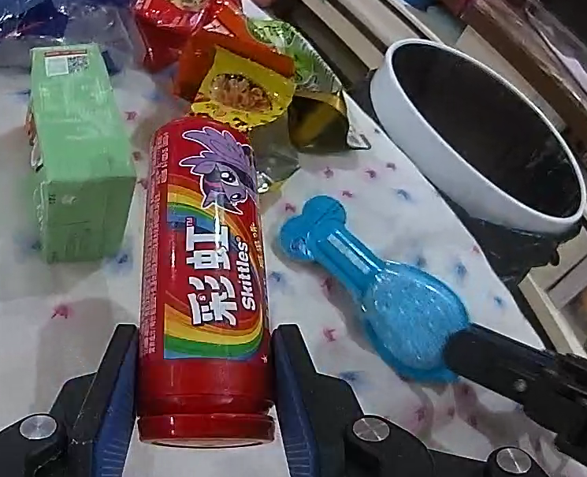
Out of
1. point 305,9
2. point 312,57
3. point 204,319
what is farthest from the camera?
point 305,9

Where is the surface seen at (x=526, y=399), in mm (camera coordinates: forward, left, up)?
(171, -95, -63)

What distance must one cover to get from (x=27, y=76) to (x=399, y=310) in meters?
0.223

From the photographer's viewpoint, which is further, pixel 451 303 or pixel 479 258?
pixel 479 258

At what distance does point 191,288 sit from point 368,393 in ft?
0.387

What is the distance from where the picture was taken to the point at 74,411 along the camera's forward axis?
0.268 ft

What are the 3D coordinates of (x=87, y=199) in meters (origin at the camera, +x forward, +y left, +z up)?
(0.154, 0.070, 0.013)

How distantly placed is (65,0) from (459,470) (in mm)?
250

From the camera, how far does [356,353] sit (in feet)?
0.684

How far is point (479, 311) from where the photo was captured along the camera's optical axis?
0.845 ft

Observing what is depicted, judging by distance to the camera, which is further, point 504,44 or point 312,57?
point 504,44

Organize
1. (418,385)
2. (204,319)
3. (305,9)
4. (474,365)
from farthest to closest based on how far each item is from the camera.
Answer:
(305,9) > (418,385) > (474,365) > (204,319)

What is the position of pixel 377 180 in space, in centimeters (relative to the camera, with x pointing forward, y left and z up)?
(28.4, -5.0, 3.3)

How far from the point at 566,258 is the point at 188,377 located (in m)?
1.011

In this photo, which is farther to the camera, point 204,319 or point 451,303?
point 451,303

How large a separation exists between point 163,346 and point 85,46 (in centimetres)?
15.3

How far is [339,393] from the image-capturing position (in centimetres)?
9.4

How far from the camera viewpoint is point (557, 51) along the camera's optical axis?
0.955 metres

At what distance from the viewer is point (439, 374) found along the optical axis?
0.207 meters

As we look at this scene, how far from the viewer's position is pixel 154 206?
122 mm

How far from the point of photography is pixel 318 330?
0.682 feet

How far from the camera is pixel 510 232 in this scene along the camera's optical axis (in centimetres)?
29.8

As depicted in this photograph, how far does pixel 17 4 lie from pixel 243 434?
0.222m
